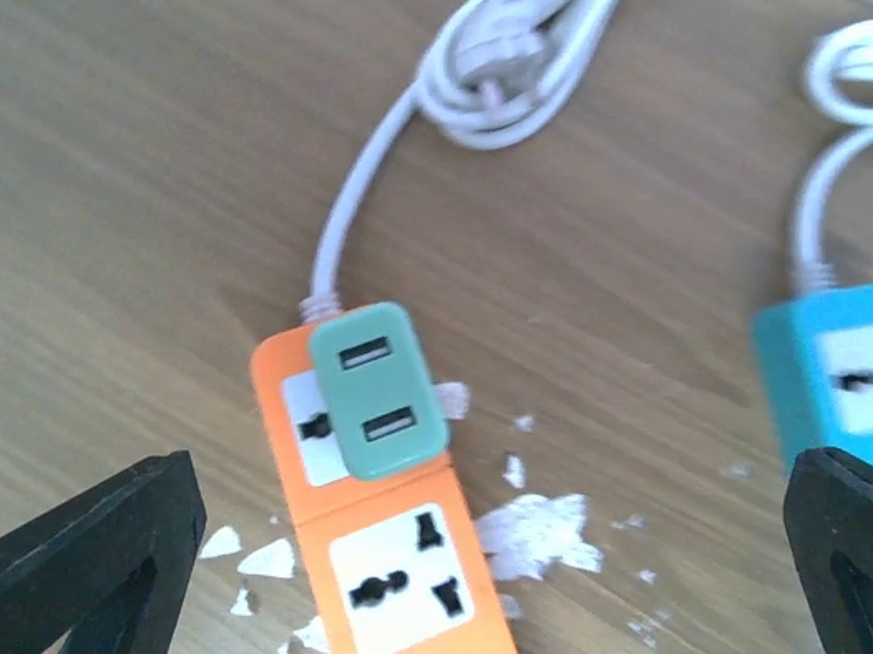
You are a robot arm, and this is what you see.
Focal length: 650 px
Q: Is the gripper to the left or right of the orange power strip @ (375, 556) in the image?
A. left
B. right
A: B.
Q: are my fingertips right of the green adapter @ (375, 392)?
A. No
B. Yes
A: B.
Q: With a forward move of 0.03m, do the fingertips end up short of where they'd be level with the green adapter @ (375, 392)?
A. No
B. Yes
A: B.
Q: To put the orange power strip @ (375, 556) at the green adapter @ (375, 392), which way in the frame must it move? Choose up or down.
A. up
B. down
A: A.
